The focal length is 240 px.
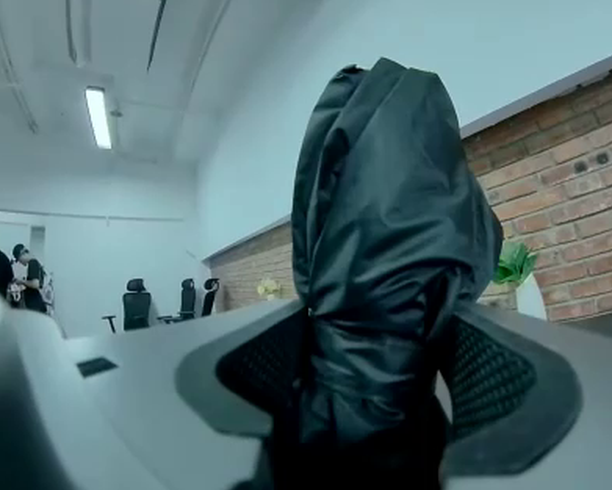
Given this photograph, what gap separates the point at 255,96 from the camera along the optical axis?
1833mm

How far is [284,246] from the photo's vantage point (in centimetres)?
180.0

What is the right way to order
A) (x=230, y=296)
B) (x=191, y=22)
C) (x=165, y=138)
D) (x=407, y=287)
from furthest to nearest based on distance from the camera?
1. (x=165, y=138)
2. (x=230, y=296)
3. (x=191, y=22)
4. (x=407, y=287)

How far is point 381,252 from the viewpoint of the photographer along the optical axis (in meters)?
0.075

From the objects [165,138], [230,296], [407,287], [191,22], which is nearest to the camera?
[407,287]

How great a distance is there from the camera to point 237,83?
2273mm

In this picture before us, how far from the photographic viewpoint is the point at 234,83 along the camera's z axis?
2.274 metres

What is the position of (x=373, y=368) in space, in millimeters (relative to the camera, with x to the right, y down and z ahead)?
(22, 45, 81)

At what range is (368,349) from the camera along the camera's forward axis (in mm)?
81

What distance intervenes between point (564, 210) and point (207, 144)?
4002mm

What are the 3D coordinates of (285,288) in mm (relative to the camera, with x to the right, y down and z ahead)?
(-154, 325, 1833)

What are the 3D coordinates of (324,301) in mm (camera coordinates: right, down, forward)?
(6, 20, 88)

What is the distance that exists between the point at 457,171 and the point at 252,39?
250.9 centimetres

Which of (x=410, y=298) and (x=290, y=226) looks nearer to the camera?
(x=410, y=298)

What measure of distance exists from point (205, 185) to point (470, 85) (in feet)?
11.569

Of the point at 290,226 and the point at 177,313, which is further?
the point at 177,313

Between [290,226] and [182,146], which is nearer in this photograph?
[290,226]

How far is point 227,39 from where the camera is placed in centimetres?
168.4

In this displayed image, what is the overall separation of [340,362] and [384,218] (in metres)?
0.055

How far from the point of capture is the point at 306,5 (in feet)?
3.886

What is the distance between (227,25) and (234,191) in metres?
1.522

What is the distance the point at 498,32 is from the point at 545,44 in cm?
16.0

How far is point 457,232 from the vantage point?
0.070 metres
